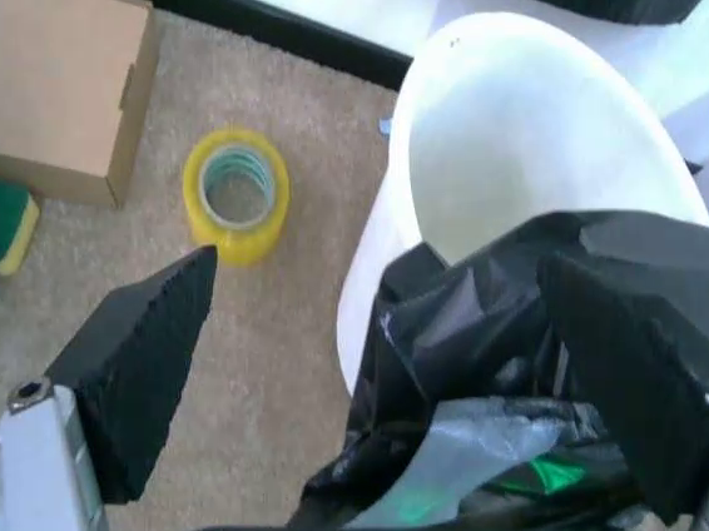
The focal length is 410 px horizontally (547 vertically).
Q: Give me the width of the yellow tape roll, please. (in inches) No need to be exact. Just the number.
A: 5
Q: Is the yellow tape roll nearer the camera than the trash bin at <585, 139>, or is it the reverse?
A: trash bin
